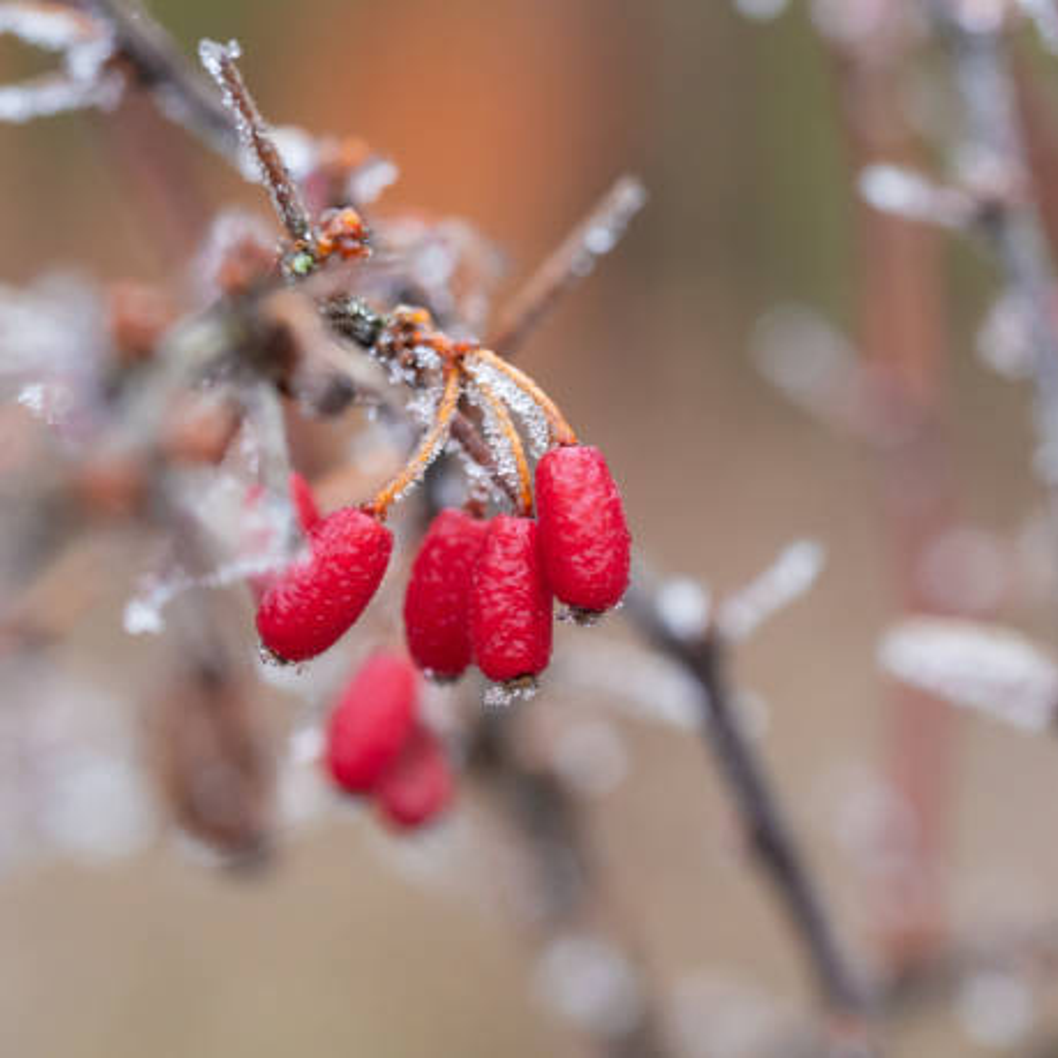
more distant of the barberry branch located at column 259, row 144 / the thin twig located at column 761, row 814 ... The thin twig.
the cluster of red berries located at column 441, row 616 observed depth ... 5.2 inches.
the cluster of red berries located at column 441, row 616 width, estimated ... 0.9 inches.
